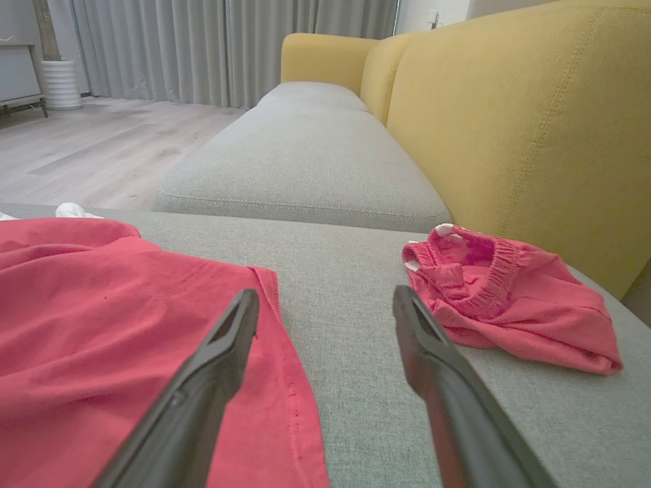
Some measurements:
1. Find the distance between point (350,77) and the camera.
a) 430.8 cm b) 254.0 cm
b
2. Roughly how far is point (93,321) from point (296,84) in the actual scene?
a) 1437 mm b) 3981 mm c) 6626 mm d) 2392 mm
d
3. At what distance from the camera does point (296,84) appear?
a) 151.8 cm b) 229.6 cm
b
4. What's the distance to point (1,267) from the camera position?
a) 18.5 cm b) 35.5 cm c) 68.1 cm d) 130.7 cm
a
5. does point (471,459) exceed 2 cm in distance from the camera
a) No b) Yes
b
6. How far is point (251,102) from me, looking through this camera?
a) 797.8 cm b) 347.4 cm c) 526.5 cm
b
